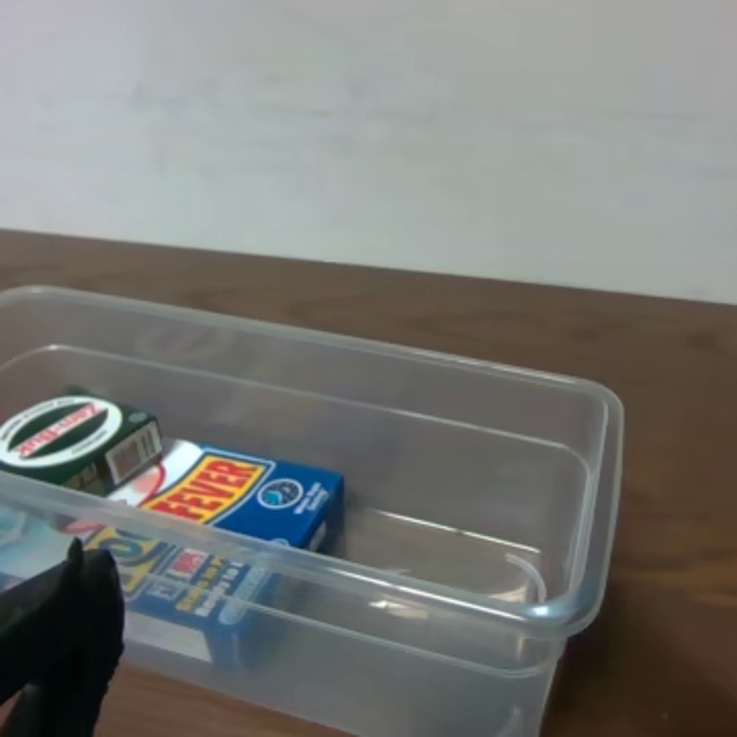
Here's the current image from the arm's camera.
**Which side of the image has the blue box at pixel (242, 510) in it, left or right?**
left

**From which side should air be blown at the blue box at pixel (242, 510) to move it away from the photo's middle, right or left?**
right

